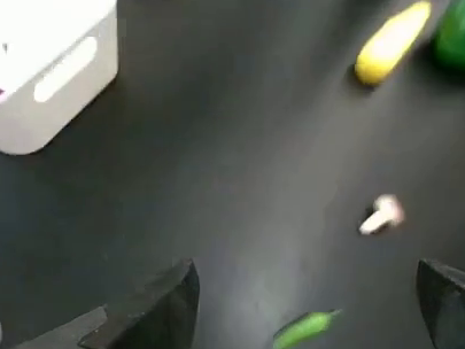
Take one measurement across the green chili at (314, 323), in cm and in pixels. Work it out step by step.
Actual span ≈ 6.2 cm
Endpoints: (272, 345), (337, 312)
Apparent span = √((337 − 272)² + (345 − 312)²) = 73 px
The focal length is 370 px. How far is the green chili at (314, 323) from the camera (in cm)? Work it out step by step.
Distance = focal length × actual span ÷ apparent span = 370 × 6.2 ÷ 73 = 31.4 cm
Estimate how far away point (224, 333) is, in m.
0.289
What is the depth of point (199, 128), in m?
0.332
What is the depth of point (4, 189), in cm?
27.8
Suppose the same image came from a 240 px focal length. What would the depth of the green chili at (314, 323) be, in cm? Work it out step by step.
Distance = focal length × actual span ÷ apparent span = 240 × 6.2 ÷ 73 = 20.4 cm
